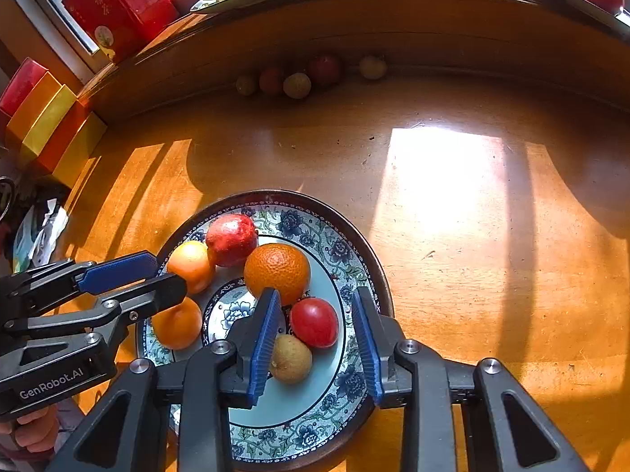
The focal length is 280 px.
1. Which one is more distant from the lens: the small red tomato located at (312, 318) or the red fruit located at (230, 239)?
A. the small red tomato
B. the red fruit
B
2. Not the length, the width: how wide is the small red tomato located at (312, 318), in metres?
0.024 metres.
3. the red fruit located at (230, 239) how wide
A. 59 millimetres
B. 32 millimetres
B
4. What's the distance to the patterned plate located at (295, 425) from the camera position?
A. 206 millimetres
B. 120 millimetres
B
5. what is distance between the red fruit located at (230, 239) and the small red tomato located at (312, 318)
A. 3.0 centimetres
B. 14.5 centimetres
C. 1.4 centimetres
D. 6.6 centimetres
D
